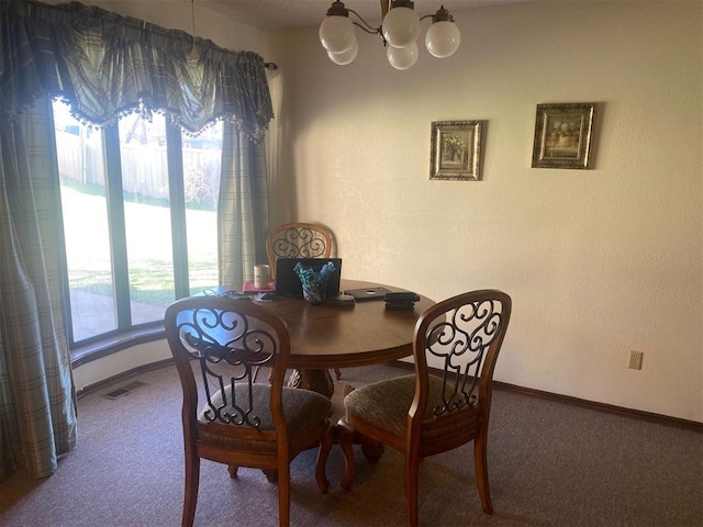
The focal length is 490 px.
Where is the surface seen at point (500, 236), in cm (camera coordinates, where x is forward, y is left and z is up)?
(296, -90, 16)

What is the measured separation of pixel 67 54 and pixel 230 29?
4.02 ft

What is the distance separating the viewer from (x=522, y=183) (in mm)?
2854

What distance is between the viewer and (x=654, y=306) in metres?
2.64

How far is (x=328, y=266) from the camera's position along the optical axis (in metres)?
2.27

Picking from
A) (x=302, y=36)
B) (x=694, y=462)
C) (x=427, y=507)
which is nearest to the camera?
(x=427, y=507)

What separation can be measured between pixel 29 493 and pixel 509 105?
3022 mm

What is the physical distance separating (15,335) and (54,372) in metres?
0.25

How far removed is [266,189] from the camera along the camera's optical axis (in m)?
3.51

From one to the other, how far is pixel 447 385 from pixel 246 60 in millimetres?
2429

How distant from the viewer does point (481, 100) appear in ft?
9.50

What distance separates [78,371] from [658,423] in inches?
127

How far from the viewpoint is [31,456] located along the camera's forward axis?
2.10m

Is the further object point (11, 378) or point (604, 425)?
point (604, 425)

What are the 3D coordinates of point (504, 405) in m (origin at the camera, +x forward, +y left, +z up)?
(2.87, -0.90, -0.83)

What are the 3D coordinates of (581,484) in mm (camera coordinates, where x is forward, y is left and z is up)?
(2146, -1007, -969)

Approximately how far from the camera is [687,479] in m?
2.20

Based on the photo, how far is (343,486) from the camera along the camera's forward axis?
207 cm

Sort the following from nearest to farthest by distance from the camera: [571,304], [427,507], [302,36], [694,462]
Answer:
1. [427,507]
2. [694,462]
3. [571,304]
4. [302,36]

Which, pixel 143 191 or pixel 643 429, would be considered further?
pixel 143 191

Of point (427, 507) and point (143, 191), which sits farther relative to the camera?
point (143, 191)

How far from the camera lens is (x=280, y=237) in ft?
11.8

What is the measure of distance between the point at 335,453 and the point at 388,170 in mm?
1804
